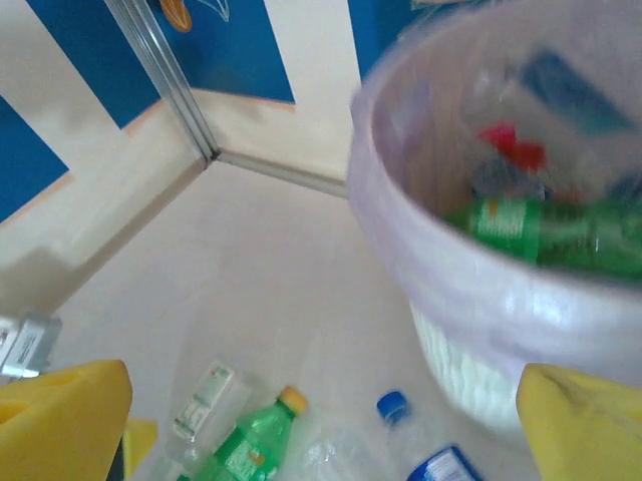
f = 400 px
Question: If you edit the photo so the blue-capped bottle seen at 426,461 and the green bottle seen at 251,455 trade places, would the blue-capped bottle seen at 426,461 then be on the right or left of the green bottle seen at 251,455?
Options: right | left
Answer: left

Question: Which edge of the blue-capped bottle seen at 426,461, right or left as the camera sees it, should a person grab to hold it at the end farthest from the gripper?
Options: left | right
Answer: right

